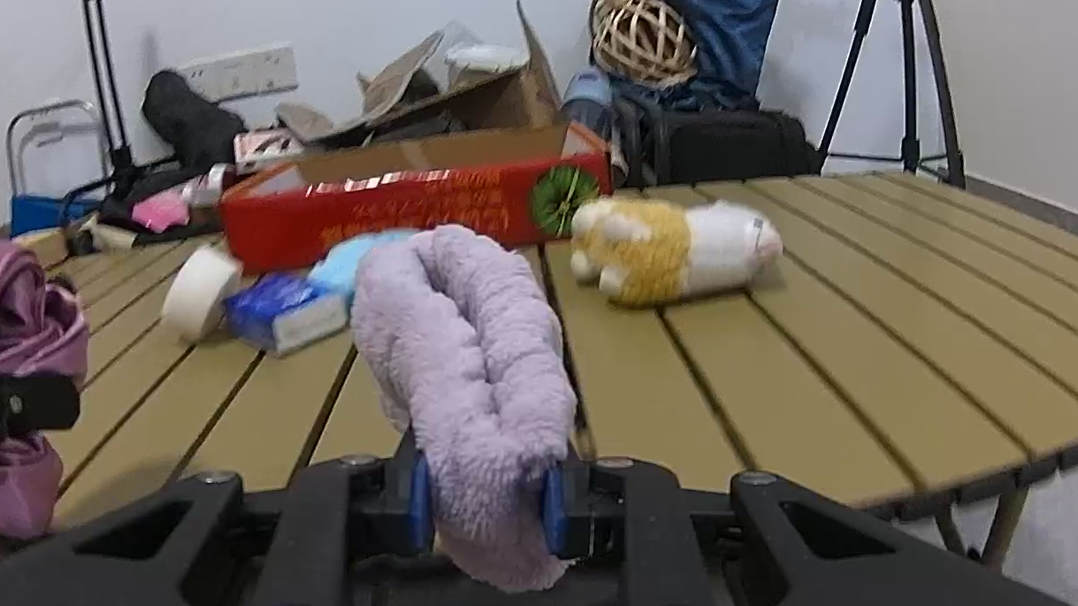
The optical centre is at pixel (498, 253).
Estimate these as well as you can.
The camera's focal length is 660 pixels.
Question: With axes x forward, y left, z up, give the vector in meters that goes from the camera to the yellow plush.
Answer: [0.366, -0.092, 0.015]

